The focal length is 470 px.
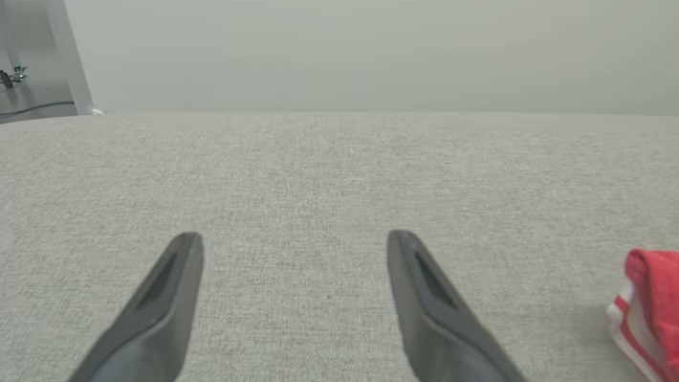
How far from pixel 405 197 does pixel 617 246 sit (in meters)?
0.111

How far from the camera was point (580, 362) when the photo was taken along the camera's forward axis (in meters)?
0.201

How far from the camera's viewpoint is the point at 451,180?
1.003 ft

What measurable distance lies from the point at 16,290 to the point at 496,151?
312 mm

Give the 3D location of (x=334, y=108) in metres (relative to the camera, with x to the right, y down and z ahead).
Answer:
(-0.009, -0.113, 0.649)

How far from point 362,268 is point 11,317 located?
0.173 meters

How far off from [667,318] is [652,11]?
20.44 inches

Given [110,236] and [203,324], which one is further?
[110,236]

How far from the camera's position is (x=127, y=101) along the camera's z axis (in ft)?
2.119

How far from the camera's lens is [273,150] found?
33.4 cm

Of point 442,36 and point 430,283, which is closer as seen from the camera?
point 430,283

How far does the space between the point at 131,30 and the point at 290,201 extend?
44.7cm

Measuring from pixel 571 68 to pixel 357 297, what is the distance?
51.8cm

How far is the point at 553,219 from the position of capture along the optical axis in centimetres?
27.6

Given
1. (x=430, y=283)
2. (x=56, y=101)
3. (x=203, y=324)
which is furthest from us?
(x=56, y=101)

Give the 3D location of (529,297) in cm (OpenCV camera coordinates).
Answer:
(8.8, 5.0, 22.8)

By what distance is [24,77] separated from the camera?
1360mm

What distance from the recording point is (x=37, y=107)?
120.3 cm

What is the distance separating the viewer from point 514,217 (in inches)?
10.86

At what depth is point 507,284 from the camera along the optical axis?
0.233m

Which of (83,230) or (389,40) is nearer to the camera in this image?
(83,230)

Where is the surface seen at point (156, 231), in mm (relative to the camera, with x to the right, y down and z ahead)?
(-104, 23, 252)

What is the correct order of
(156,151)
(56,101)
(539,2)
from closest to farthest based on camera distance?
(156,151)
(539,2)
(56,101)
